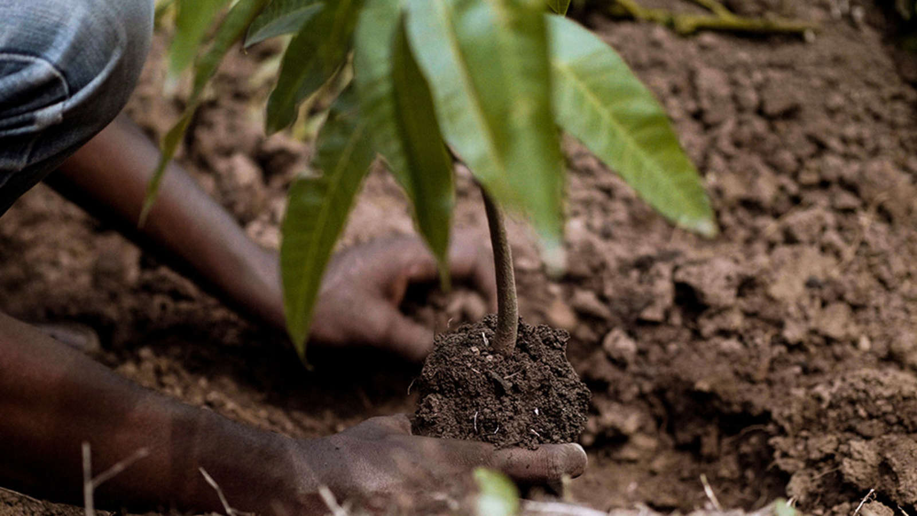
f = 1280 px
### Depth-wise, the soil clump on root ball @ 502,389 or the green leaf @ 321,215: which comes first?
The green leaf.

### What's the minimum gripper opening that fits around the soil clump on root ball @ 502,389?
110 mm.

